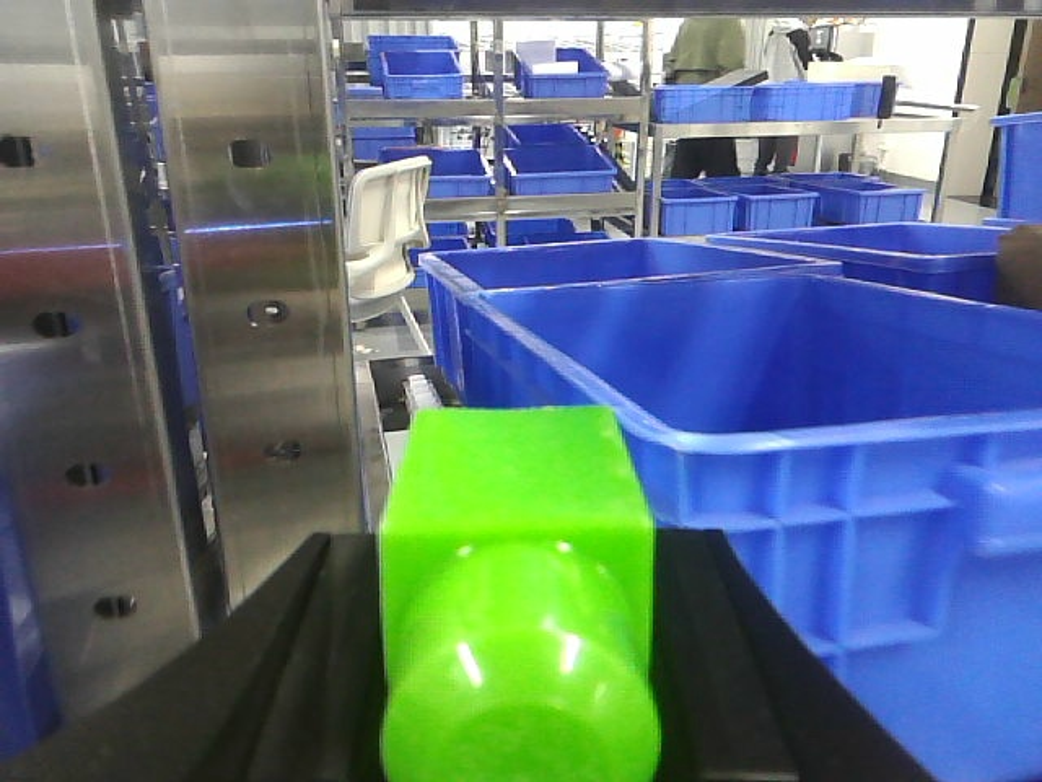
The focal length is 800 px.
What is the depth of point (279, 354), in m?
0.252
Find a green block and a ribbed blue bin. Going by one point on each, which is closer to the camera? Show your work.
Green block: at (518, 528), depth ≈ 8.9 cm
Ribbed blue bin: at (896, 435), depth ≈ 25.7 cm
Depths: 8.9 < 25.7
Answer: green block
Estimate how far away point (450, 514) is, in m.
0.090
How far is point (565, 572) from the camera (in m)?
0.089
